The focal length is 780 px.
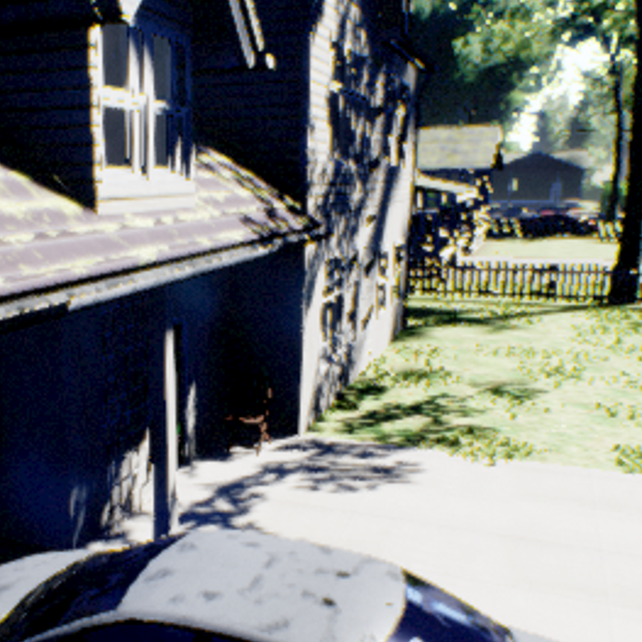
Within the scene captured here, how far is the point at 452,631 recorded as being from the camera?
4924mm

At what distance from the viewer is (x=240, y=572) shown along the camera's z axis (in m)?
5.02

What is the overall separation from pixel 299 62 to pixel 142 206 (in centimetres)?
537

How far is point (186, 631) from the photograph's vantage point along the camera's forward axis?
448 centimetres

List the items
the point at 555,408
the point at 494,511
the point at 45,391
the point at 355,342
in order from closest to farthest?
1. the point at 45,391
2. the point at 494,511
3. the point at 555,408
4. the point at 355,342

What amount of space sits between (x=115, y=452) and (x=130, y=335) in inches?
58.3

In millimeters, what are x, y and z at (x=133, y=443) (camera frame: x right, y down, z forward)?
(-2461, 1602, 9779)

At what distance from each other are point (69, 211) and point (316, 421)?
8183 millimetres

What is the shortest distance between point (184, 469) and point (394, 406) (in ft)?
16.6

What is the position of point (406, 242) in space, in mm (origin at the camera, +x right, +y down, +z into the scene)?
(2141, -2002, 22108)

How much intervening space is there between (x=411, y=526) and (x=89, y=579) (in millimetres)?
5137

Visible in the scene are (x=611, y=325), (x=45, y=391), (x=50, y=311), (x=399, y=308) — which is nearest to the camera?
(x=50, y=311)

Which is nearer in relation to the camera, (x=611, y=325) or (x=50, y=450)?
(x=50, y=450)

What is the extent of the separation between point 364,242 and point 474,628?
12.2m

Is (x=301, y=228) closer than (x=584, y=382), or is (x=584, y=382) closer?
(x=301, y=228)

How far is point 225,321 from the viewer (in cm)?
1275

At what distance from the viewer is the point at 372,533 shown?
371 inches

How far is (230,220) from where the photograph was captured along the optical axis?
9.23 m

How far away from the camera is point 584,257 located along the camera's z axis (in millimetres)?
43299

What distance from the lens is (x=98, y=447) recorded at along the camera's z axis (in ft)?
29.3

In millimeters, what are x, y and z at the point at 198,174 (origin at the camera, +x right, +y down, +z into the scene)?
(-1578, -1793, 9855)

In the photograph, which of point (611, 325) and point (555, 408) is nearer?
point (555, 408)

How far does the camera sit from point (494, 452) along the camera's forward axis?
12449 millimetres
